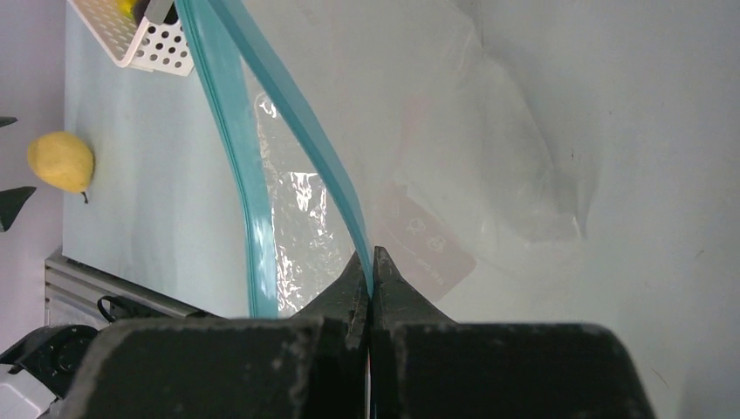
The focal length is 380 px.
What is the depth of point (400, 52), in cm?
34.2
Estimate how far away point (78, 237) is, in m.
0.607
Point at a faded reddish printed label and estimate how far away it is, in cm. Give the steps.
Pixel: (433, 261)
Opposite edges: (382, 209), (456, 283)
Apparent span = sqrt((456 - 382)^2 + (283 - 209)^2) = 105 px
True span ≈ 9.6 cm
Depth = focal length * true span / apparent span = 380 * 9.6 / 105 = 34.7 cm
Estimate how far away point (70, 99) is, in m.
0.597
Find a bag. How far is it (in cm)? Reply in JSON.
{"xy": [358, 78], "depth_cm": 36.3}
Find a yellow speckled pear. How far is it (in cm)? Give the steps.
Pixel: (60, 156)
Opposite edges: (52, 184), (77, 137)
Apparent span = sqrt((77 - 52)^2 + (184 - 137)^2) = 53 px
True span ≈ 7.7 cm
Depth = focal length * true span / apparent span = 380 * 7.7 / 53 = 55.2 cm
